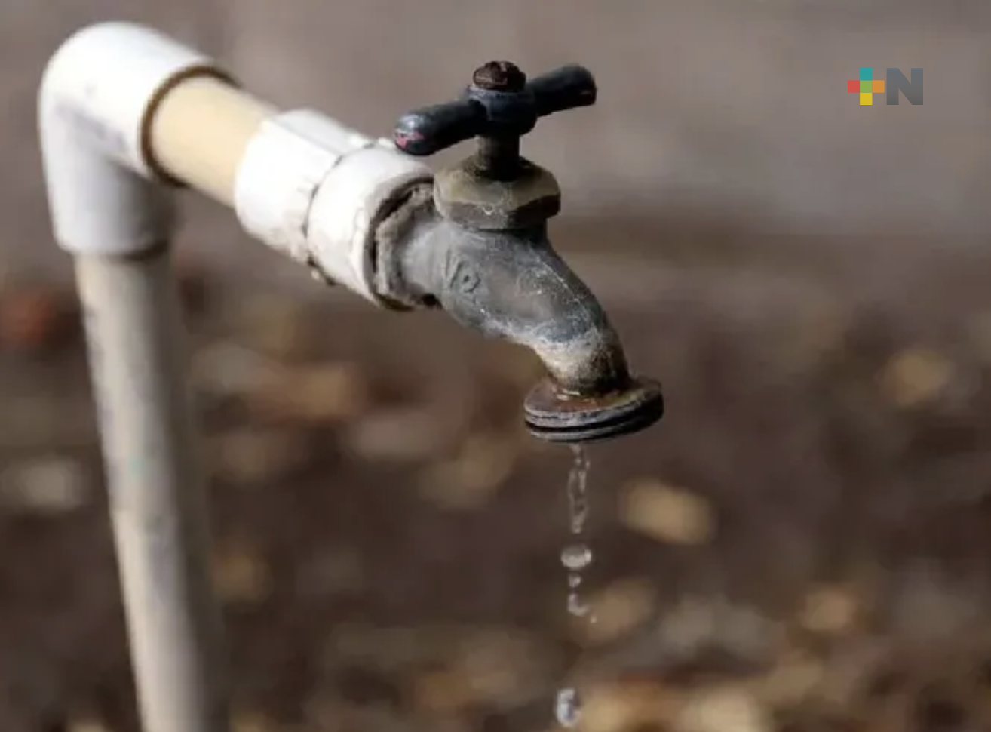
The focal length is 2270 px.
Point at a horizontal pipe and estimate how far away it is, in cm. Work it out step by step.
Pixel: (205, 134)
Endpoints: (191, 186), (220, 78)
Apparent span = √((220 − 191)² + (186 − 78)²) = 112 px
Actual span ≈ 2.4 cm
Distance = focal length × actual span / apparent span = 2270 × 2.4 / 112 = 48.6 cm
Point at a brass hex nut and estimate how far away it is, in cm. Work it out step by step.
Pixel: (496, 198)
Endpoints: (434, 195), (560, 199)
Apparent span = √((560 − 434)² + (199 − 195)²) = 126 px
Actual span ≈ 2.4 cm
Distance = focal length × actual span / apparent span = 2270 × 2.4 / 126 = 43.2 cm
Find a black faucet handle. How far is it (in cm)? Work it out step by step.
Pixel: (494, 107)
Endpoints: (394, 137), (593, 78)
Apparent span = √((593 − 394)² + (137 − 78)²) = 208 px
Actual span ≈ 3.8 cm
Distance = focal length × actual span / apparent span = 2270 × 3.8 / 208 = 41.5 cm
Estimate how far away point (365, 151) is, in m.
0.47
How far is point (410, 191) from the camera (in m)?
0.46
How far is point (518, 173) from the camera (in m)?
0.43
